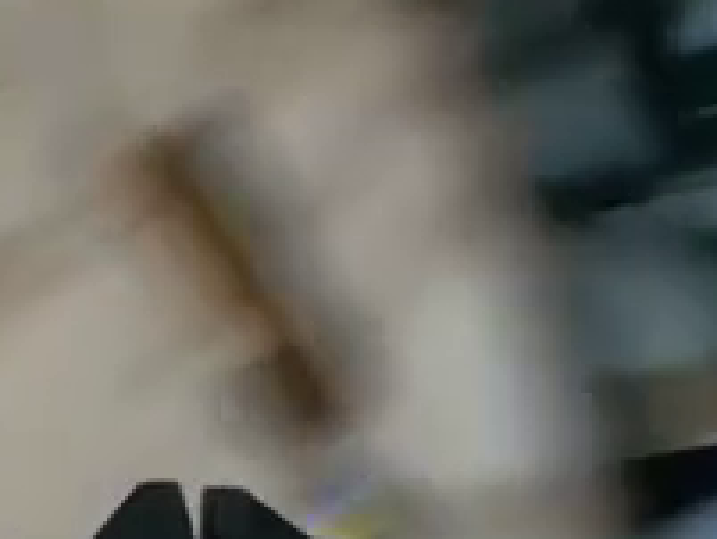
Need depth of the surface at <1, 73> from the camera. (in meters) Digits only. 0.286
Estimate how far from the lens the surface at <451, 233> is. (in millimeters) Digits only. 637
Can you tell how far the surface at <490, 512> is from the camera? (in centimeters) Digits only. 58.9
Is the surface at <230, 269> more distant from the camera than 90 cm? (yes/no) No
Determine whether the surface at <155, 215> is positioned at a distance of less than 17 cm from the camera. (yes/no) No
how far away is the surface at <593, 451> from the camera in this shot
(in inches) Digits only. 32.1
